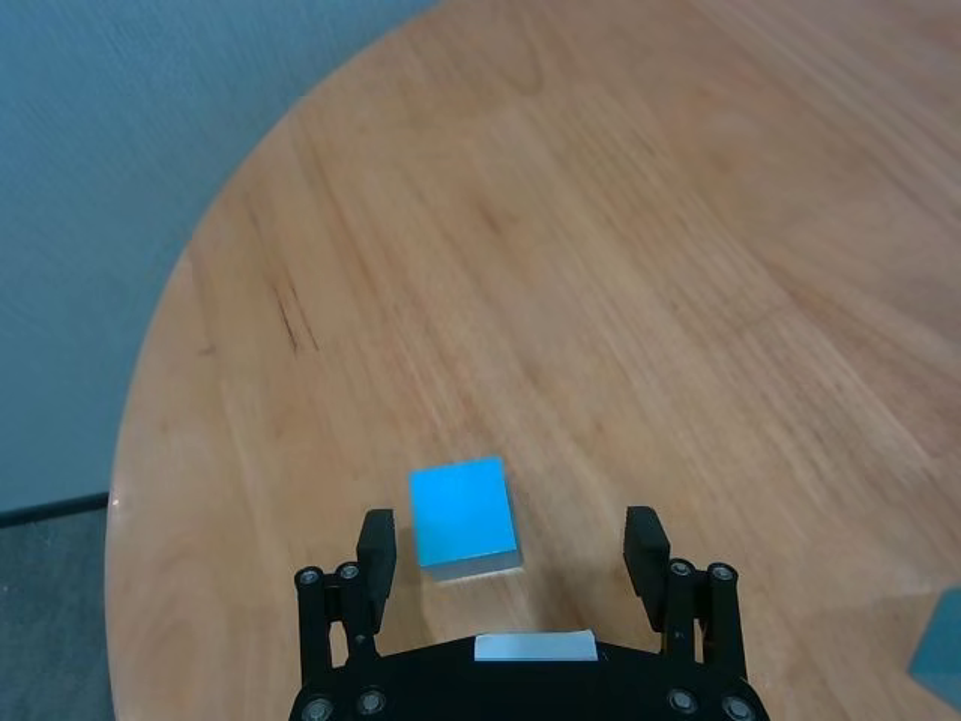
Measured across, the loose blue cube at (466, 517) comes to 3.1 centimetres.
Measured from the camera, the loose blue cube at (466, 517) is 18.1 centimetres away.
